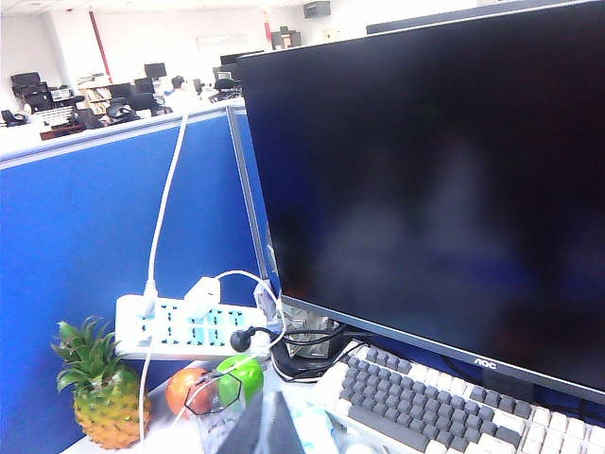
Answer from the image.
* **the spot at <521, 77> to the power strip @ <190, 326> straight line:** 0.61 metres
* **larger camera distance the monitor @ <426, 170> or the spot at <62, 437>:** the spot at <62, 437>
* **the toy pineapple @ <99, 393> or the power strip @ <190, 326> nearer camera:** the toy pineapple
* **foreground pick, the spot at <259, 211> vs the spot at <64, 427>:** the spot at <64, 427>
* **dist the monitor @ <426, 170> to the toy pineapple @ <99, 393>:** 0.55 metres
* **the spot at <517, 246> observed depth:** 0.40 metres
